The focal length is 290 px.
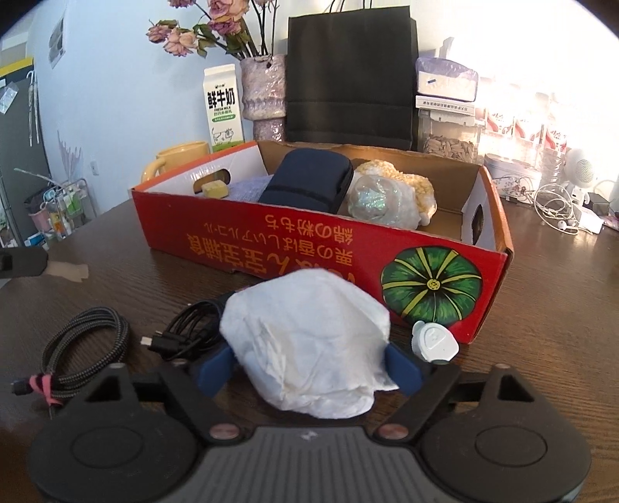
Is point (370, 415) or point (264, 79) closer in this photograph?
point (370, 415)

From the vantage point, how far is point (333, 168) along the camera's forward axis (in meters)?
0.251

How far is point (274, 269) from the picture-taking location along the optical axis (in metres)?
0.207

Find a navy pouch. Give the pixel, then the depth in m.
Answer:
(306, 182), 0.240 m

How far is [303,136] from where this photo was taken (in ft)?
1.769

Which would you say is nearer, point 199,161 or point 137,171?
point 199,161

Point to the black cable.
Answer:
(186, 329)

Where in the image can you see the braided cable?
[81,348]

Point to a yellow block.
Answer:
(213,189)

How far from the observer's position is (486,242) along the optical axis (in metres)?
0.172

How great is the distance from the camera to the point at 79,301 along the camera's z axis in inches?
8.62

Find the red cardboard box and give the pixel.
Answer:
(270, 248)

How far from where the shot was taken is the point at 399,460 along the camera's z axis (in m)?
0.044

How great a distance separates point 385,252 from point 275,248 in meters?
0.076

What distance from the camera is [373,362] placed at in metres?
0.119

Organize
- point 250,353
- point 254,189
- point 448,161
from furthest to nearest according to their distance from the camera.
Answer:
point 448,161, point 254,189, point 250,353

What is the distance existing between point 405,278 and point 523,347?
0.109 m

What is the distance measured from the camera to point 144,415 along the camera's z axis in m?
0.055

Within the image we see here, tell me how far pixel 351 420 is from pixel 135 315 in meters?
0.183

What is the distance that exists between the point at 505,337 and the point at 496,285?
0.062 metres

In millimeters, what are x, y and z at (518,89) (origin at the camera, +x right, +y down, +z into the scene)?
(405, -369, 353)

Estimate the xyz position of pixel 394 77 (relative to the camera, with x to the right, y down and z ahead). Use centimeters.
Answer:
(14.4, -34.8, 39.2)
